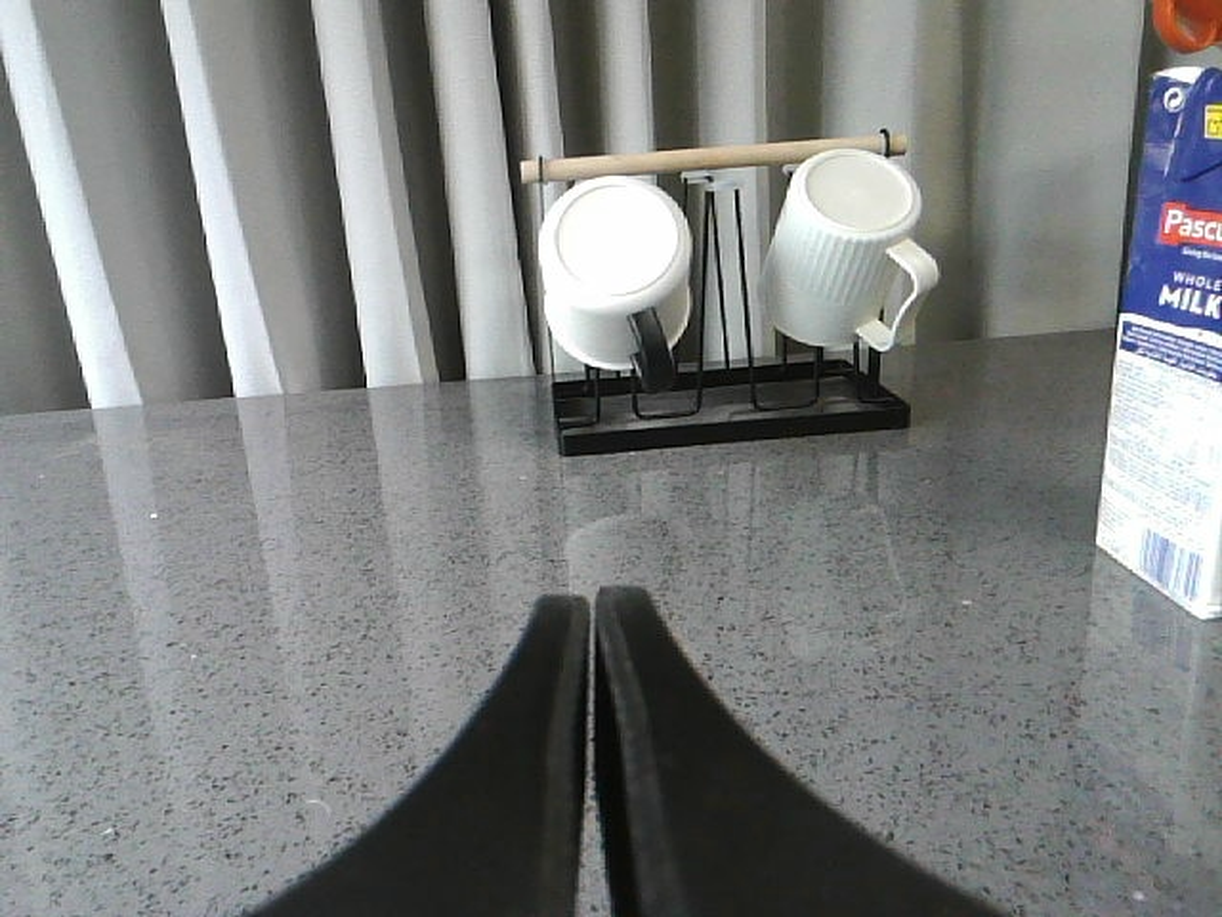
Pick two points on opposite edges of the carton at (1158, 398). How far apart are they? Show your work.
True span ≈ 20.2 cm
Opposite edges: (1158, 73), (1158, 587)
Apparent span = 587 − 73 = 514 px
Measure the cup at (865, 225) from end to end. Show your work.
True span ≈ 11.5 cm
Opposite edges: (826, 345), (887, 161)
Apparent span = √((887 − 826)² + (345 − 161)²) = 194 px
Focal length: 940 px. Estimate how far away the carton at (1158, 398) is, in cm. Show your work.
Depth = focal length × true span ÷ apparent span = 940 × 20.2 ÷ 514 = 36.9 cm
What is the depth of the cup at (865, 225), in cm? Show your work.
Depth = focal length × true span ÷ apparent span = 940 × 11.5 ÷ 194 = 55.7 cm
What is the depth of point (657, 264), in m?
0.515
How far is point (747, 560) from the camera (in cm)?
43.4
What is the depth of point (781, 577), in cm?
41.6
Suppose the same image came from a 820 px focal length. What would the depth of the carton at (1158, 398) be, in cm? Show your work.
Depth = focal length × true span ÷ apparent span = 820 × 20.2 ÷ 514 = 32.2 cm
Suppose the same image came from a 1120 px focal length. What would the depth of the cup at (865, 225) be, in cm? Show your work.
Depth = focal length × true span ÷ apparent span = 1120 × 11.5 ÷ 194 = 66.4 cm
